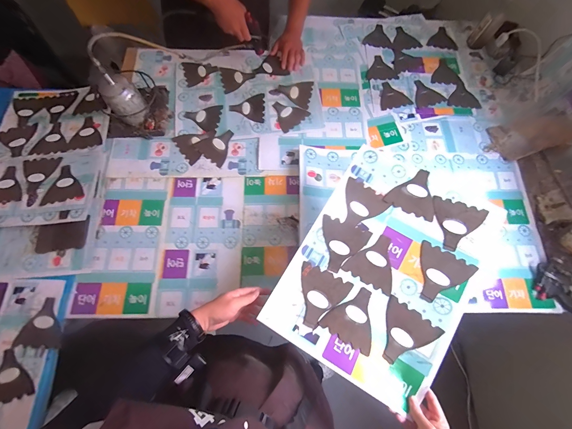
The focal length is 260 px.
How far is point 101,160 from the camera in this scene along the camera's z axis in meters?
0.85

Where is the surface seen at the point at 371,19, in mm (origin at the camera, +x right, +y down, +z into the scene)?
(343, -785, 1065)

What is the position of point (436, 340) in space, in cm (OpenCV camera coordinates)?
(31.5, 26.5, 55.4)

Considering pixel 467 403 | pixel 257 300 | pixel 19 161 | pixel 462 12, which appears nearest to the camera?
pixel 257 300

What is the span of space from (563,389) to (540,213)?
63.5 centimetres

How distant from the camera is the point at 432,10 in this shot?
1.48 meters

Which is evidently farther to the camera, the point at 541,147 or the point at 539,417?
the point at 539,417

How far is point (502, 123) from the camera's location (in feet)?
2.98

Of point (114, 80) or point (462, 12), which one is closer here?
point (114, 80)

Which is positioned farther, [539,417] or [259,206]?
[539,417]

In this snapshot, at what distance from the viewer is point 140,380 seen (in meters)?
0.45

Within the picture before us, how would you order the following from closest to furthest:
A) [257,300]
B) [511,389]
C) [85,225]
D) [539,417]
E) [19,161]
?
[257,300] → [85,225] → [19,161] → [539,417] → [511,389]

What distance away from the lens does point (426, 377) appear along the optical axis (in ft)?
1.76

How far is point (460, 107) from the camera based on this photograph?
3.072 ft

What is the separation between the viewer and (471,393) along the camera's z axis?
121.1cm

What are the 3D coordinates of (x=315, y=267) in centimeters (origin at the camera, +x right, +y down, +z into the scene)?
(6.8, 12.0, 60.2)

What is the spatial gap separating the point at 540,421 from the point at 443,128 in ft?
3.53

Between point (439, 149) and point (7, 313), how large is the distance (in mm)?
1363

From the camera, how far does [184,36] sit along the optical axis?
3.185 feet

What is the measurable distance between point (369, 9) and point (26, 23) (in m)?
1.50

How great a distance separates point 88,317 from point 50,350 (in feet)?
0.36

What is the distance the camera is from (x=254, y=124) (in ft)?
2.99

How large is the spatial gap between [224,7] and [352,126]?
539 mm
